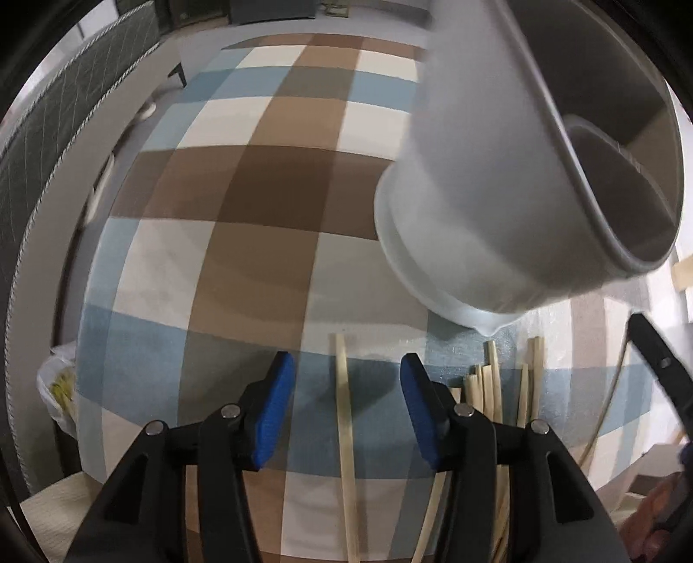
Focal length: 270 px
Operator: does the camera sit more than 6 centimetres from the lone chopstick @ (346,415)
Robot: yes
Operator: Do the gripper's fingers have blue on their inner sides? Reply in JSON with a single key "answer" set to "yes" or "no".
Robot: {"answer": "yes"}
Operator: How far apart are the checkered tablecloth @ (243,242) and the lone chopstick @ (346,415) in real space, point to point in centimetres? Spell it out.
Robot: eleven centimetres
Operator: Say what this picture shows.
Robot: It shows a black gripper with blue-lined fingers above a checked tablecloth, with thin wooden sticks and a large pale grey container on it.
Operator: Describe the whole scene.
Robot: A black gripper reaches over a table covered with a brown, blue and cream checked cloth. Several thin wooden sticks lie on the cloth, one of them between the gripper's fingers, and a large pale grey container stands to the right. Along the left, beyond the table's edge, is a piece of furniture with grey quilted-looking fabric.
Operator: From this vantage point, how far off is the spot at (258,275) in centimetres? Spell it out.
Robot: fourteen centimetres
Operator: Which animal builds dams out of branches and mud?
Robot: Beavers build dams out of branches and mud.
